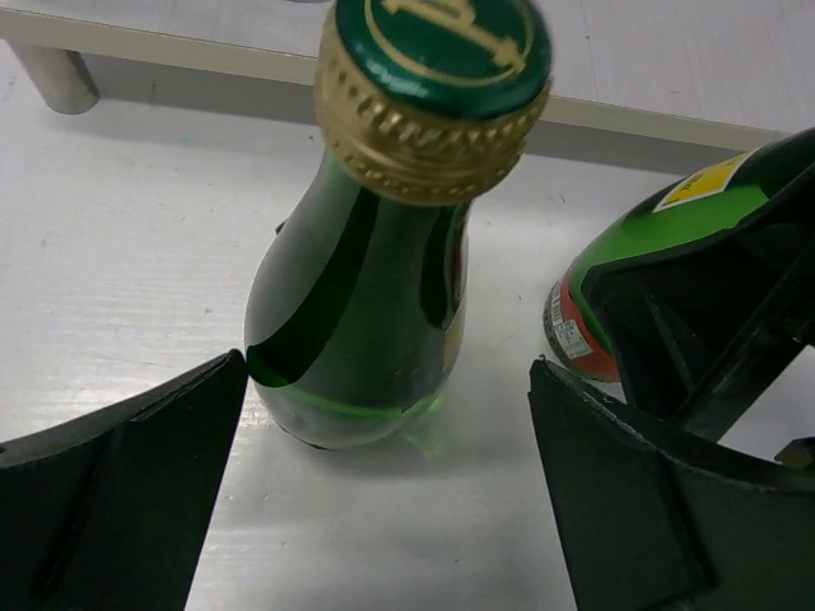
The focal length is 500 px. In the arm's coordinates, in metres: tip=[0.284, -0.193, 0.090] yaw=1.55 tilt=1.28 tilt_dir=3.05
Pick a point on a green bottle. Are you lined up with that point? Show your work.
Green bottle: pixel (431, 92)
Going straight down, the gripper lands at: (385, 367)
Offset right in the image ≈ -0.013 m (measured parallel to the ground, though from here the point appears right of the landing spot)
Offset up in the image ≈ 0.011 m
Image right, in the arm's axes = (cos(yaw), sin(yaw)) = (cos(1.55), sin(1.55)) = (0.021, 1.000)
Image up, in the arm's axes = (-sin(yaw), cos(yaw)) = (-1.000, 0.021)
Move = offset right × image right + offset up × image up = -0.013 × (0.021, 1.000) + 0.011 × (-1.000, 0.021) = (-0.011, -0.013) m
Goal = tip + move = (0.284, -0.193) + (-0.011, -0.013) = (0.273, -0.206) m
Length of the move = √((-0.011)² + (-0.013)²) = 0.017 m
Lined up (within 0.02 m)? 0.017 < 0.02, so yes
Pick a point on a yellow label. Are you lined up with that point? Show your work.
Yellow label: pixel (708, 181)
Going straight down, the gripper lands at: (385, 367)
Offset right in the image ≈ 0.099 m
Offset up in the image ≈ 0.060 m
Image right, in the arm's axes = (cos(yaw), sin(yaw)) = (cos(1.55), sin(1.55)) = (0.021, 1.000)
Image up, in the arm's axes = (-sin(yaw), cos(yaw)) = (-1.000, 0.021)
Move = offset right × image right + offset up × image up = 0.099 × (0.021, 1.000) + 0.060 × (-1.000, 0.021) = (-0.058, 0.100) m
Goal = tip + move = (0.284, -0.193) + (-0.058, 0.100) = (0.226, -0.093) m
Length of the move = √((-0.058)² + 0.100²) = 0.116 m
Lined up (within 0.02 m)? 0.116 ≥ 0.02, so no
